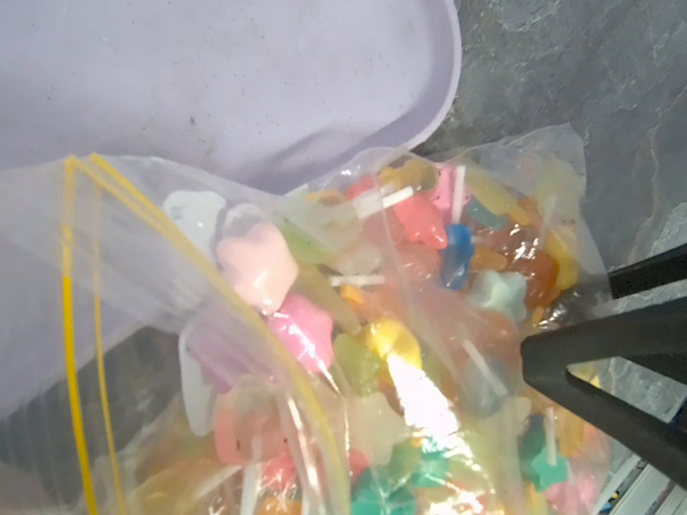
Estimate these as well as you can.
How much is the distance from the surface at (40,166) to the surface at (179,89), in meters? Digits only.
0.041

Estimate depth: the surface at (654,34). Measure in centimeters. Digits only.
23.7

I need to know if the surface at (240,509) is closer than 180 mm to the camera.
Yes.

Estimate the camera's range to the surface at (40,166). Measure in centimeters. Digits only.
11.6

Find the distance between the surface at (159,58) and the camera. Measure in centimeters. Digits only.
12.9

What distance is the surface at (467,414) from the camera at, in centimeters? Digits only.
14.1

